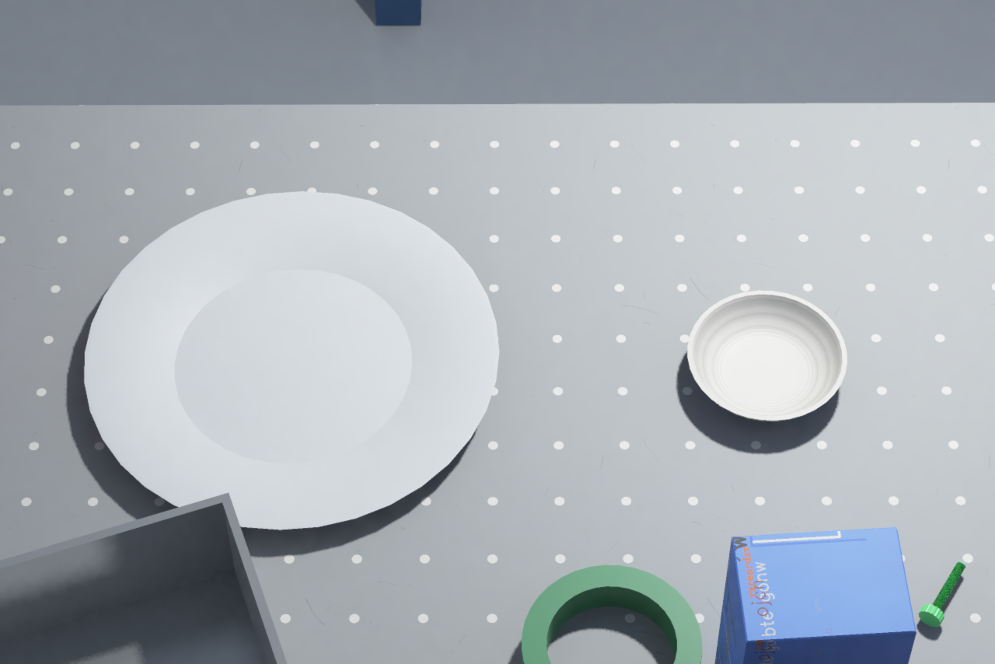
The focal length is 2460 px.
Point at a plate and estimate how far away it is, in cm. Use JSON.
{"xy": [291, 358], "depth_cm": 157.3}
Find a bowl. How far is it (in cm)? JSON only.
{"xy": [767, 355], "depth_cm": 157.2}
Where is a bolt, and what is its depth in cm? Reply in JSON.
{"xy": [934, 610], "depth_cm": 145.0}
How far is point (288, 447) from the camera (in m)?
1.53
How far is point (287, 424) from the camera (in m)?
1.54
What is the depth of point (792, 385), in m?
1.56
